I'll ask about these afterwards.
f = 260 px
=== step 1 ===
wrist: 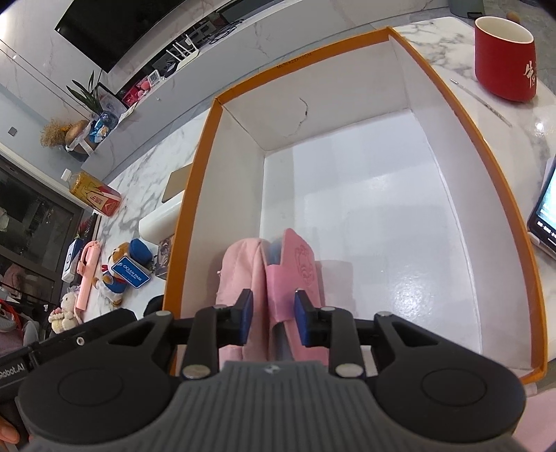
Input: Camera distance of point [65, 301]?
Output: Roughly 47.0 centimeters from the viewpoint.
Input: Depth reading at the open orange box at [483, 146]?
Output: 9.8 centimeters.
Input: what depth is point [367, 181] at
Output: I'd estimate 24.8 centimeters.
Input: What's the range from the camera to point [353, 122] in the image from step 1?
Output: It's 28.6 centimeters away.
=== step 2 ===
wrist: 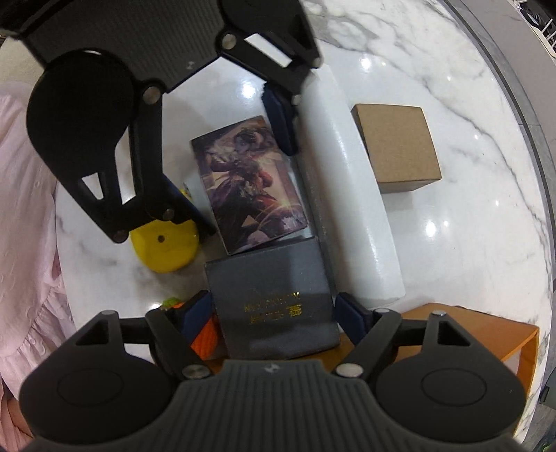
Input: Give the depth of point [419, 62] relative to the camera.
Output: It's roughly 18.5 centimeters from the lens.
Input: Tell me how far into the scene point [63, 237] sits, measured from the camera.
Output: About 20.6 centimeters.
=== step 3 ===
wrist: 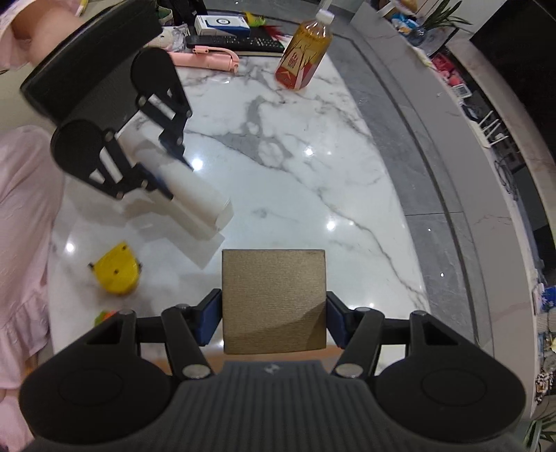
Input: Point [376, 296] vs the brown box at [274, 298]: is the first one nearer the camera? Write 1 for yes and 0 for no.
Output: 0
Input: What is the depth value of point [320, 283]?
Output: 12.6 centimeters.
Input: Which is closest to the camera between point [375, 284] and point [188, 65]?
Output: It's point [375, 284].
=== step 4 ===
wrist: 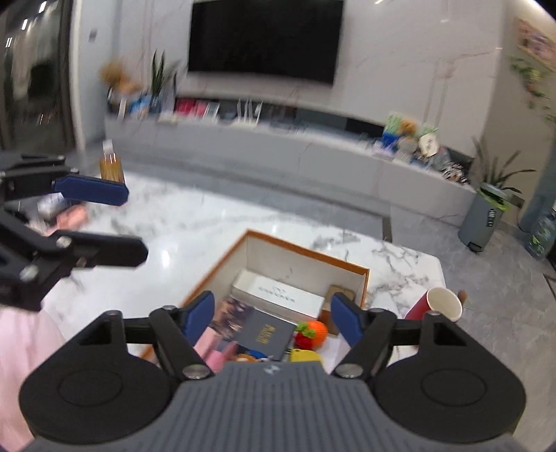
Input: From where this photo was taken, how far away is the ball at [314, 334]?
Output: I'd say 36.6 centimeters.
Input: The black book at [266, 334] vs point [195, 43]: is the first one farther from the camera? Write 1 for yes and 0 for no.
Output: 0
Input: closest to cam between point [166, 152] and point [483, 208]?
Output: point [483, 208]
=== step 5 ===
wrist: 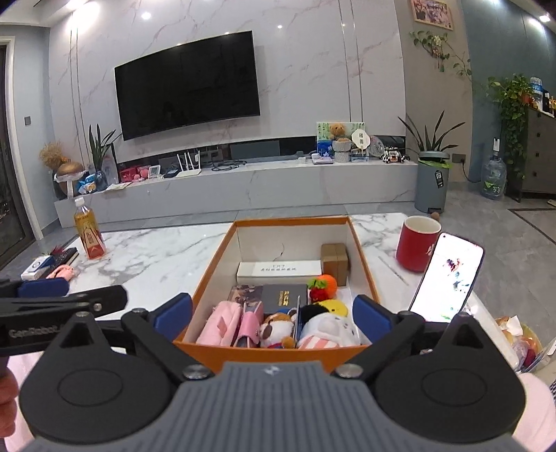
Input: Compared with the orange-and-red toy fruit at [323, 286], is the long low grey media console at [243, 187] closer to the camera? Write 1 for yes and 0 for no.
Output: 0
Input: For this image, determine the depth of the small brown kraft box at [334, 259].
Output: Its depth is about 43.2 centimeters.
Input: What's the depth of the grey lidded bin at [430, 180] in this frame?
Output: It's 142.2 centimeters away.
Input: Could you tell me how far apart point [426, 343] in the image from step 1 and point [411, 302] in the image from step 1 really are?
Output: I get 13.1 centimeters.
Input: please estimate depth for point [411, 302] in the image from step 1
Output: About 18.4 centimeters.
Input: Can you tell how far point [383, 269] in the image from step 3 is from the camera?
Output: Around 35.9 centimeters.
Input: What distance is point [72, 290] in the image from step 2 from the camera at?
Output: Roughly 19.4 centimeters.
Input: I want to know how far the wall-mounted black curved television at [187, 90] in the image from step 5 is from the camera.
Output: I'd estimate 151.4 centimeters.
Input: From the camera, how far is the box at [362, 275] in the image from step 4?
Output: Roughly 38.5 centimeters from the viewpoint.
